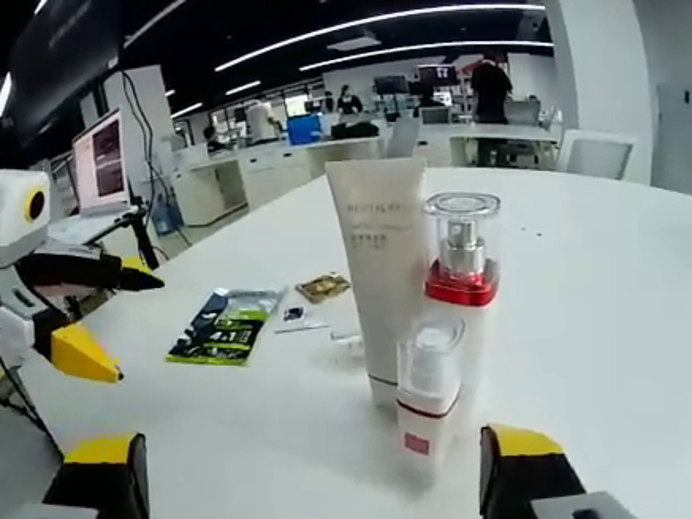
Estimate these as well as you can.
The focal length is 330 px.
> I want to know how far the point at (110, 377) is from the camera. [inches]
Roughly 5.3 in.
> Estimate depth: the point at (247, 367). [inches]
Looks like 12.5 in.
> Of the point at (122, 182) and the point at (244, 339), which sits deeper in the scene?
The point at (122, 182) sits farther back.
